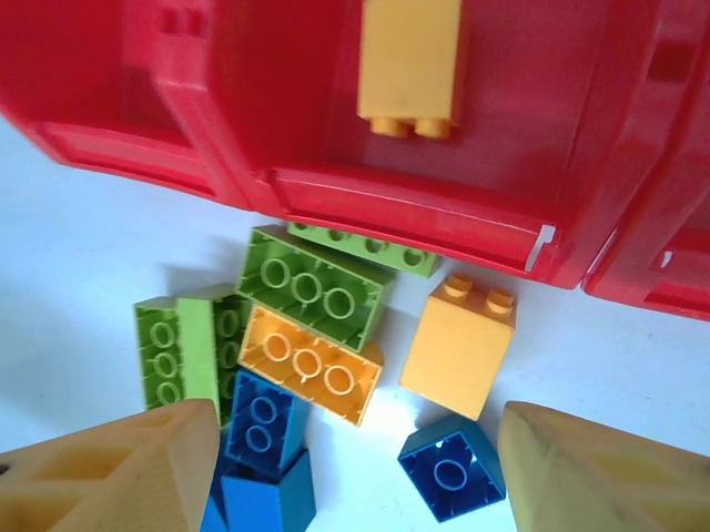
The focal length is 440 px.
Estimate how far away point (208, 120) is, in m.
0.132
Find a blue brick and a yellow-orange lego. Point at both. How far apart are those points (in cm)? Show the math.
Blue brick: pixel (449, 460), depth ≈ 17.2 cm
Yellow-orange lego: pixel (467, 326), depth ≈ 15.3 cm
Offset in the image plane ≈ 5.6 cm
Depth offset = 17.2 − 15.3 = 1.9 cm
Total distance = √(offset in the image plane² + depth offset²) = √(5.6² + 1.9²) = 5.9 cm
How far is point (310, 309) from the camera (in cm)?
19.0
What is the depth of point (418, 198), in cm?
13.8
